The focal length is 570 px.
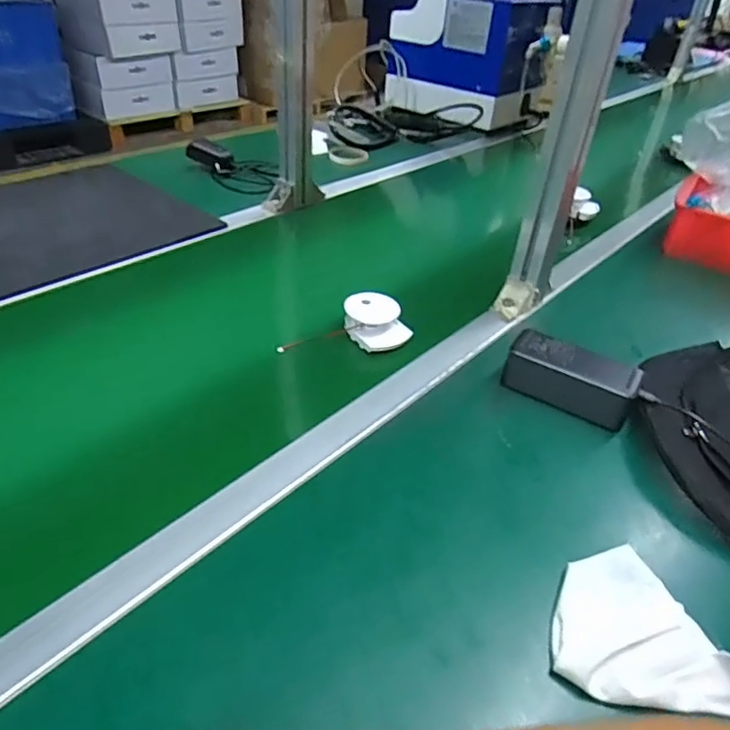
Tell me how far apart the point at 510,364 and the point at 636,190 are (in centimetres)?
227.5

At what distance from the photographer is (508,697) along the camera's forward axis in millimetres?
373

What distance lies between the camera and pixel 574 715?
36.7 centimetres

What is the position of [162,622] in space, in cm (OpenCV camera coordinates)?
(-13.5, 17.2, 38.4)

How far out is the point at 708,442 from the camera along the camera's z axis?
55.9 centimetres

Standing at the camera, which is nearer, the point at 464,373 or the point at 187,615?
the point at 187,615

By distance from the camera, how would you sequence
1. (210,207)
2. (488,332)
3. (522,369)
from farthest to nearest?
(210,207) > (488,332) > (522,369)

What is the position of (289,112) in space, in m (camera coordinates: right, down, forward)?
(-0.118, -0.394, 0.894)

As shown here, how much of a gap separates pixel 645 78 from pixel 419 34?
4.494 feet

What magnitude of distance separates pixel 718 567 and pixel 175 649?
422mm

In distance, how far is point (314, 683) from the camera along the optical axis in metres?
0.36

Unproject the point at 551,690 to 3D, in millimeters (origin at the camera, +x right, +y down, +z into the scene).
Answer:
(122, 213, 377)

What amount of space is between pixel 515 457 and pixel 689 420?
7.19 inches

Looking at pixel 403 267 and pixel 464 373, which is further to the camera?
pixel 403 267

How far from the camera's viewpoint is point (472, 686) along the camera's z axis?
37.6 centimetres

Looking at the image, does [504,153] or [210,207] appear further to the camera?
[504,153]

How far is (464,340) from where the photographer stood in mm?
682

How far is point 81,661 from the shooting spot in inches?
14.43

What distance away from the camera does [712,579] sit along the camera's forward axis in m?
0.46

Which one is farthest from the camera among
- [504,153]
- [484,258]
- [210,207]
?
[484,258]

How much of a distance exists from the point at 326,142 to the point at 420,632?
3.629 ft

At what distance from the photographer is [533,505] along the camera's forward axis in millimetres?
512

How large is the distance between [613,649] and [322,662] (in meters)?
0.20
